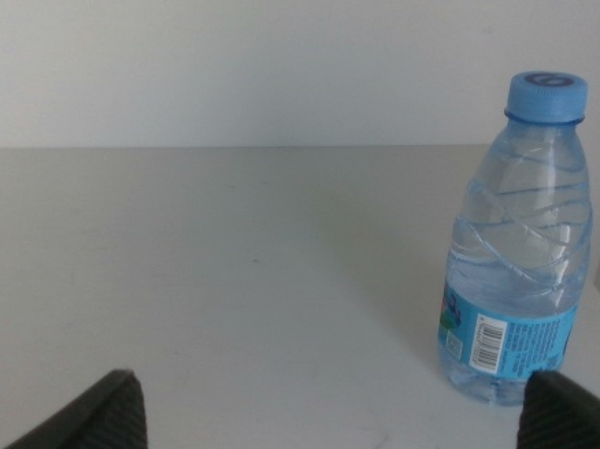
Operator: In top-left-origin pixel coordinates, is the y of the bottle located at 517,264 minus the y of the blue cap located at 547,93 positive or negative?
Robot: Positive.
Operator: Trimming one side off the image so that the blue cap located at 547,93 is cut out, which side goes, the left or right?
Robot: Right.
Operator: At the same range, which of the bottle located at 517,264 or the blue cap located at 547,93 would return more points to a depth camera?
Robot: The bottle.
